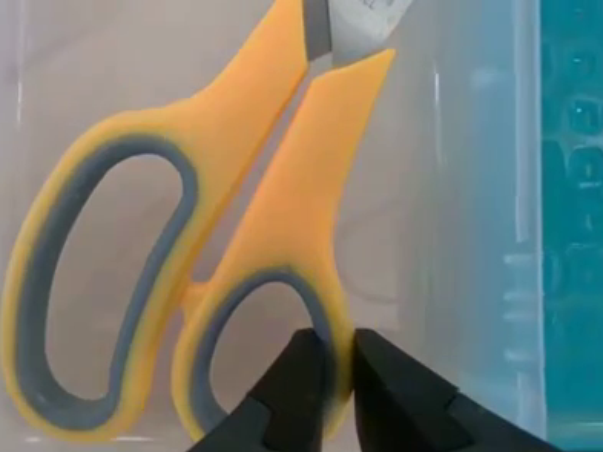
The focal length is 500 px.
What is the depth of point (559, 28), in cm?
15.3
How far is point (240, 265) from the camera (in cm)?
9.6
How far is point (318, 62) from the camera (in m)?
0.09
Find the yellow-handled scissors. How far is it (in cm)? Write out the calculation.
Pixel: (207, 132)
Edges: (41, 189), (332, 234)
Size in pixels = √((332 - 41)² + (234 - 189)²) = 294 px
Actual size ≈ 5.9 cm
Depth = focal length × actual size / size in pixels = 500 × 5.9 / 294 = 10.0 cm
